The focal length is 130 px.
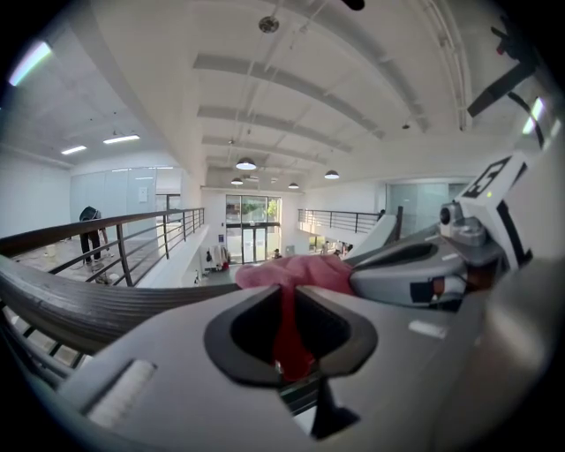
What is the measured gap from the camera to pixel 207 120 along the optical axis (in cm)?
294.1

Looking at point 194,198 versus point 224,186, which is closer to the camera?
point 194,198

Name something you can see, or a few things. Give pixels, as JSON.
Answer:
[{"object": "cloth", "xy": [307, 273]}]

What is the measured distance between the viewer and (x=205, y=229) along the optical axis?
202.75 inches

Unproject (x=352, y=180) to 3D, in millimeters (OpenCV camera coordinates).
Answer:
(2786, -1599, 5005)

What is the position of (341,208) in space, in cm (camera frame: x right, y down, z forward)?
(262.3, -50.4, 588.6)

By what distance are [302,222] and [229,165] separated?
486.8 centimetres

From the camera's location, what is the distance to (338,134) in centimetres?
392.2

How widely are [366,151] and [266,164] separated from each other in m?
4.395

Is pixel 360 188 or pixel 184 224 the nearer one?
pixel 184 224

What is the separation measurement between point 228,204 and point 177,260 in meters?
5.110

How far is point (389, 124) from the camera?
2850 millimetres

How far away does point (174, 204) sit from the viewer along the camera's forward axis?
5103 millimetres

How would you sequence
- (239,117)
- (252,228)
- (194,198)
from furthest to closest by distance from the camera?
(252,228) > (194,198) > (239,117)

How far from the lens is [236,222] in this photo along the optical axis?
7028mm

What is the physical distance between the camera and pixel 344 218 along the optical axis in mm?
5759

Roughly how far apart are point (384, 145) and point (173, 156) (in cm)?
623.5

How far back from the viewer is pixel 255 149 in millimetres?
4545
